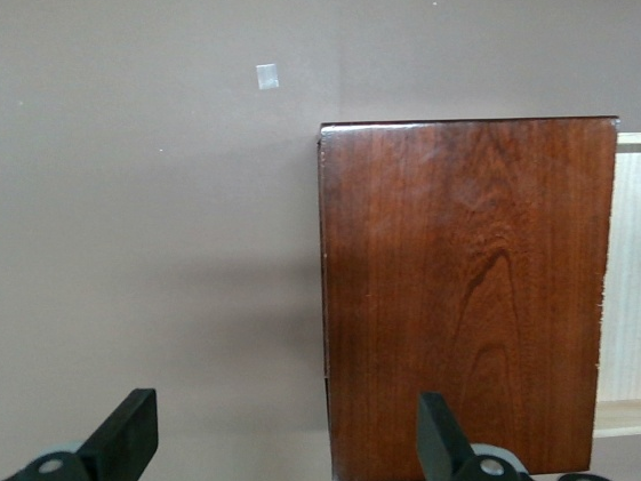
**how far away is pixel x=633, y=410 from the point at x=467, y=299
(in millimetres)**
297 millimeters

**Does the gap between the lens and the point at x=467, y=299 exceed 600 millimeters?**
no

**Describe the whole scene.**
A glossy reddish-brown wood panel stands out against a plain greyish-beige surface, with a pale, light-coloured section behind it on the right. Two black gripper fingers reach in from the bottom of the view. A small whitish square patch is on the plain surface above and to the left of the panel.

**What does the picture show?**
It shows a gripper's two black fingers in front of a reddish-brown wood-grain panel and a plain greyish-beige surface.

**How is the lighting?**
The lighting is soft and fairly even, with faint shadows on the plain surface.

